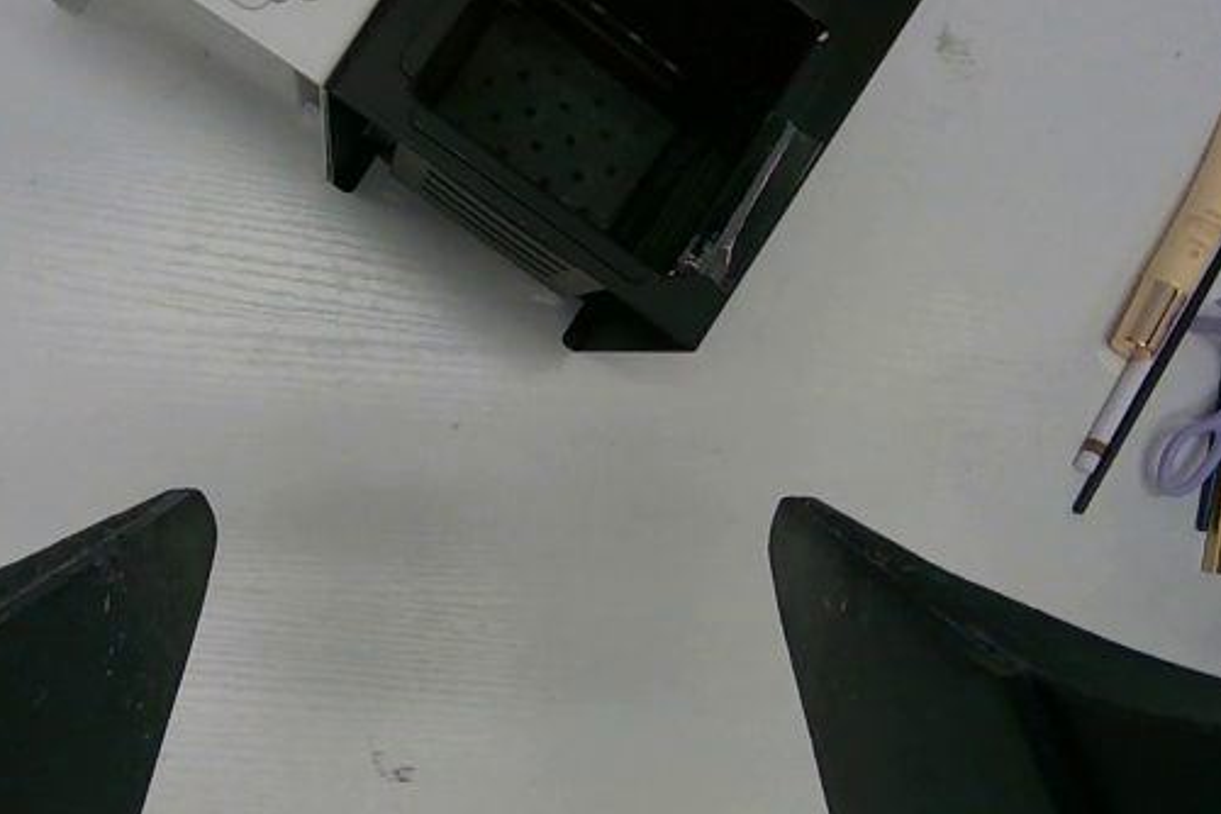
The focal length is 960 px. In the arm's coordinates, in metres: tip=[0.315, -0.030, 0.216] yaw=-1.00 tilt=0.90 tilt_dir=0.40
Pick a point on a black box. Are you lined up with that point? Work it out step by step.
Black box: pixel (608, 71)
Spot straight below the gripper: (397, 448)
Error right in the picture: about 0.069 m
Error up in the picture: about 0.132 m
Picture right, in the arm's axes = (cos(yaw), sin(yaw)) = (cos(-1.00), sin(-1.00)) = (0.540, -0.841)
Picture up, in the arm's axes = (-sin(yaw), cos(yaw)) = (0.841, 0.540)
Move = error right * picture right + error up * picture up = 0.069 * (0.540, -0.841) + 0.132 * (0.841, 0.540) = (0.148, 0.013) m
Target = tip + move = (0.315, -0.030) + (0.148, 0.013) = (0.463, -0.017) m
Distance to move = sqrt(0.148^2 + 0.013^2) = 0.149 m
Lined up (within 0.02 m)? 0.149 >= 0.02, so no
